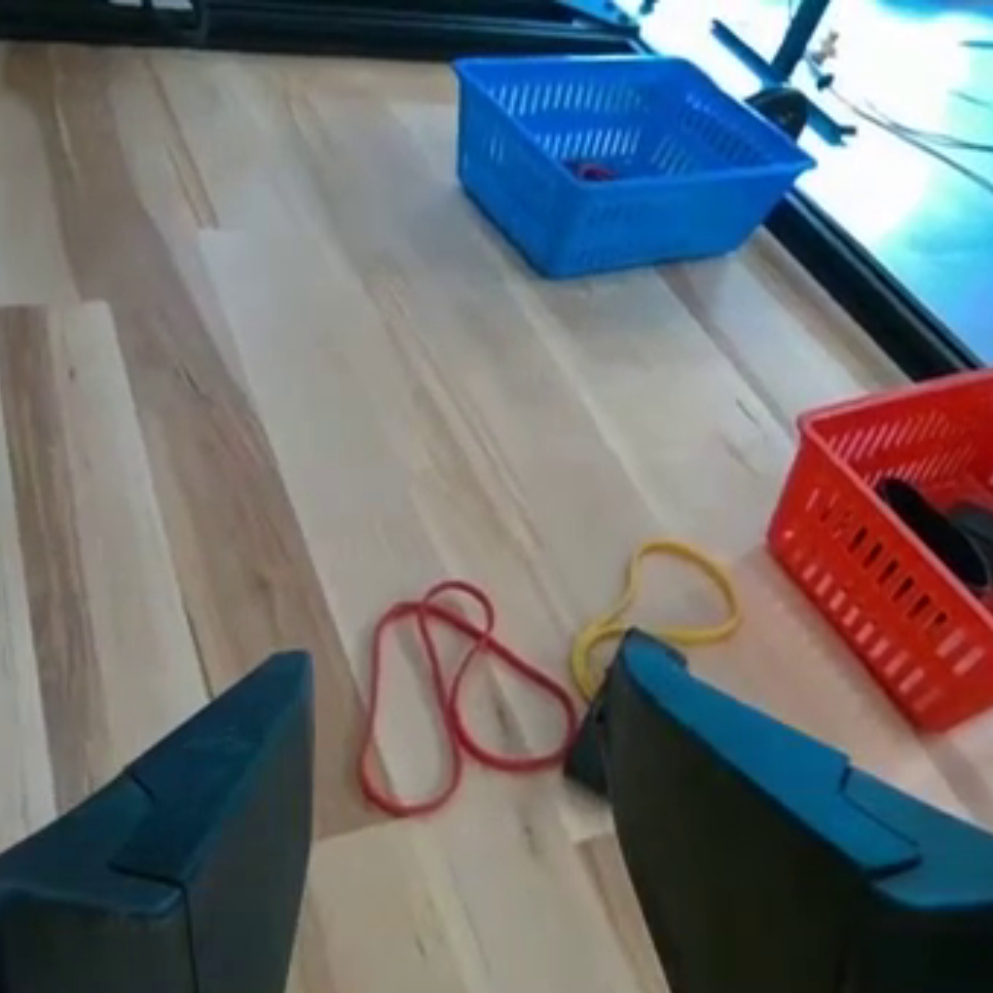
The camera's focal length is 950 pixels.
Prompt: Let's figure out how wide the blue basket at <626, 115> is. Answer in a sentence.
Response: The blue basket at <626, 115> has a width of 0.165 m.

